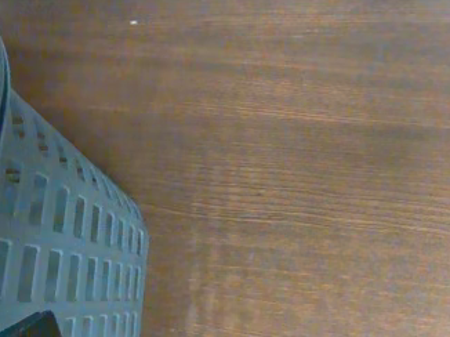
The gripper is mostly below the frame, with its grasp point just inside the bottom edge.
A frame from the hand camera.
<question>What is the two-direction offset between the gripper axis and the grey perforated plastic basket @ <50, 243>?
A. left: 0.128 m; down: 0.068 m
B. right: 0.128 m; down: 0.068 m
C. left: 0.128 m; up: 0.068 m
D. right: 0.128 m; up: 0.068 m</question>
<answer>A</answer>
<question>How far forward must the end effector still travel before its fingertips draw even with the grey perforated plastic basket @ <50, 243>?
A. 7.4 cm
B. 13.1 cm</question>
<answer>B</answer>
